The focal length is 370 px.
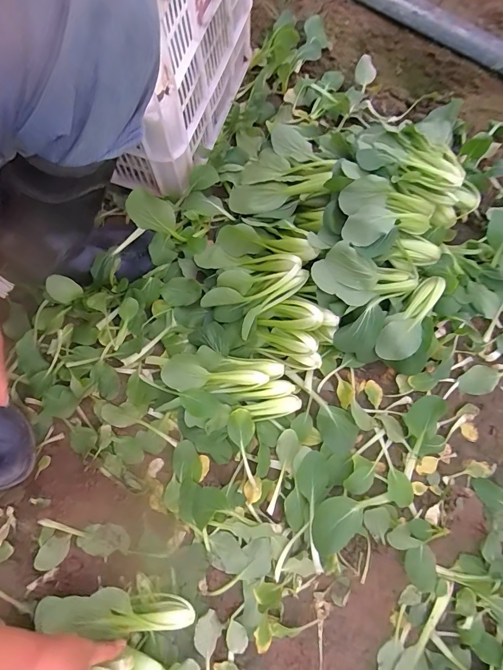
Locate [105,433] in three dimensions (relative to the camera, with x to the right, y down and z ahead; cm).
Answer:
(-22.7, 15.5, 57.3)

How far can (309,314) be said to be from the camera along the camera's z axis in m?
0.52

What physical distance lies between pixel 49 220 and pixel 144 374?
0.852ft

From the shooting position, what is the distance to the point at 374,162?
0.55 metres

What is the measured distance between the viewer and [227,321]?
582 millimetres

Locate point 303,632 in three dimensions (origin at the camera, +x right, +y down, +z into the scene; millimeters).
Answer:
(75, 431, 511)

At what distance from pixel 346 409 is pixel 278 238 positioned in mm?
289

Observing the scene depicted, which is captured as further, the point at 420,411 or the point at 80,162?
the point at 420,411

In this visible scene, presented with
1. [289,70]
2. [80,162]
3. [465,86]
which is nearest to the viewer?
[80,162]

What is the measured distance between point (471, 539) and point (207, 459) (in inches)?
16.44

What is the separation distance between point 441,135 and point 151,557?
0.83m

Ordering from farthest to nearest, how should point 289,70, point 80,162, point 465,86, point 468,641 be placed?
point 465,86, point 289,70, point 468,641, point 80,162

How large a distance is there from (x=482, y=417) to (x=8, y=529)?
764 millimetres

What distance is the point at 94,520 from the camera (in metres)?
0.53

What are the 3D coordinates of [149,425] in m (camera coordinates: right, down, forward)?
(-0.158, 0.142, 0.567)

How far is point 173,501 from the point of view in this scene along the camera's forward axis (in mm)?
542

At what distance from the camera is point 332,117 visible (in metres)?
0.72

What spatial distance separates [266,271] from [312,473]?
31.0cm

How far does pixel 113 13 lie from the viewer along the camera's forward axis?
0.901 ft

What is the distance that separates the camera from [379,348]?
1.825 ft

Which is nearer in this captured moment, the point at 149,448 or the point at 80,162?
the point at 80,162

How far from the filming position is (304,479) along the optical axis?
0.53m

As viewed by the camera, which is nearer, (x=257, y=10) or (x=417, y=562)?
(x=417, y=562)
